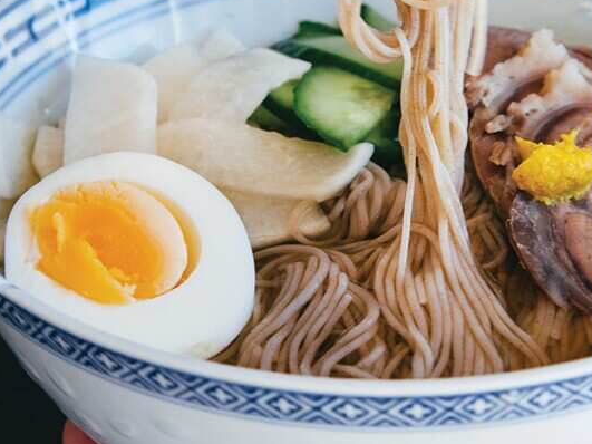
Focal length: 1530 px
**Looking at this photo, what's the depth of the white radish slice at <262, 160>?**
33.3 centimeters

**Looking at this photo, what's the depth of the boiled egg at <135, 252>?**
30.0 centimeters

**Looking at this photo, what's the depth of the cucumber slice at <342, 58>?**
35.3 centimeters

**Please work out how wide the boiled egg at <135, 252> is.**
3.5 centimeters

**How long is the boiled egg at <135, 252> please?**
5.0 centimeters

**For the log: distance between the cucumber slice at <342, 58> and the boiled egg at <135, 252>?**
7.7 centimeters

